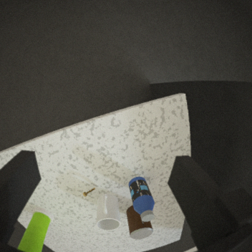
closer one? the bottle located at [142, 198] / point [115, 24]
the bottle located at [142, 198]
Estimate, in the real 3D scene, the distance from the bottle located at [142, 198] to point [115, 24]. A rough figure will do.
121 centimeters
What's the range from the camera to the can located at [137, 225]? A rough figure will do.
32 centimeters
How far from the camera would you say the mug located at [109, 214] is? A rough figure will do.
29 centimeters
